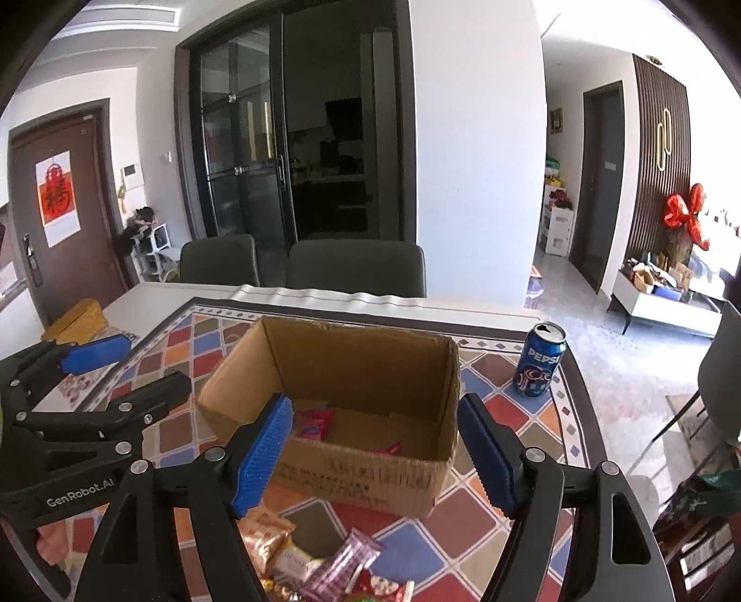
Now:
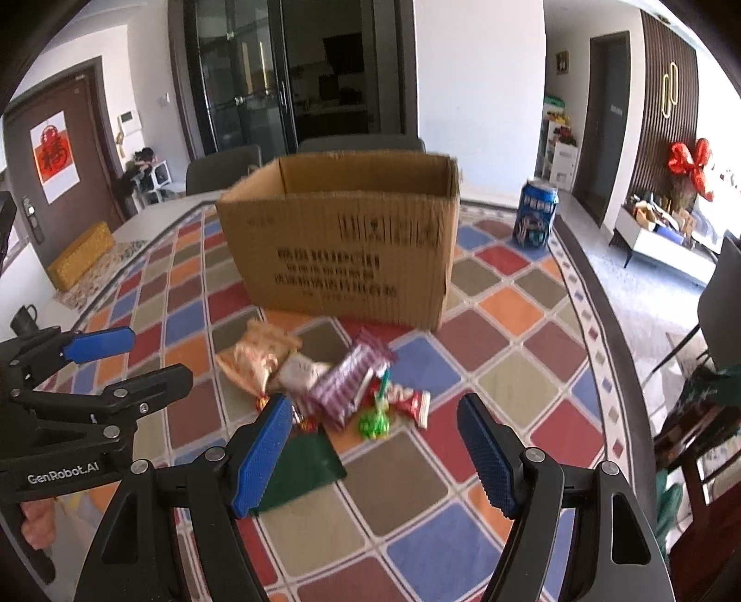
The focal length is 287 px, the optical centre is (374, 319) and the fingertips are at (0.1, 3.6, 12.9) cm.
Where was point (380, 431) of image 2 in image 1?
out of view
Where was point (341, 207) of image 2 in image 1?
[327, 454]
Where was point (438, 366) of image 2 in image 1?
[423, 553]
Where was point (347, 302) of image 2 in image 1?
[338, 496]
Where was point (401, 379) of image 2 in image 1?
[388, 572]
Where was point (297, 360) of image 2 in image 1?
[292, 555]
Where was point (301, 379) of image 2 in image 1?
[297, 572]
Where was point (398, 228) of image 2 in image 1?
[388, 476]
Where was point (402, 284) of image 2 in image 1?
[392, 500]
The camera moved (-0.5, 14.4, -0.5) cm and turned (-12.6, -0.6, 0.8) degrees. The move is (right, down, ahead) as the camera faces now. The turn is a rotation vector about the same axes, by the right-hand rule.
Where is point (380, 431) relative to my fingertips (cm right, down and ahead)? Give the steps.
Same point in image 1: out of view, so can't triangulate
Estimated depth: about 21.1 cm
Right of the camera: about 0.5 cm
Down from the camera: about 8.7 cm
From the fingertips = (right, down, depth) - fingertips = (0.5, 8.7, 21.1) - (0.1, 3.6, 12.9) = (0.4, 5.1, 8.2) cm
If I closed now, would that point be between the fingertips? no
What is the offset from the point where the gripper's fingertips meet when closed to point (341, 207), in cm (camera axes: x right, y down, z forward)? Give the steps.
Same point in image 1: (327, 454)
Lens distortion: too large to triangulate
Estimated depth: about 21.3 cm
Right of the camera: about -2.6 cm
Down from the camera: about -8.8 cm
From the fingertips = (right, down, depth) - fingertips = (-2.6, -8.8, 21.3) - (0.1, 3.6, 12.9) = (-2.7, -12.4, 8.4) cm
If I closed now, would that point be between the fingertips? no
